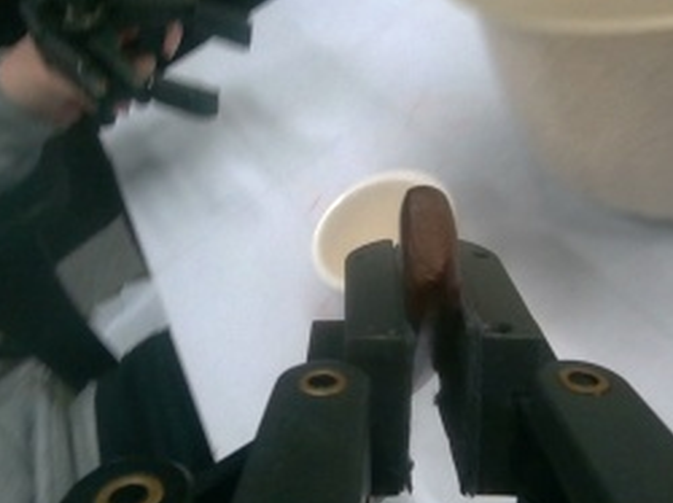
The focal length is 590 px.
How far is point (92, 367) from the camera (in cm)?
55.9
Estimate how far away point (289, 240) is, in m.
0.366
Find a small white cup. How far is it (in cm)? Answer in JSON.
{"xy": [359, 221], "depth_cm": 27.2}
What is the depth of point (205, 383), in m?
0.326
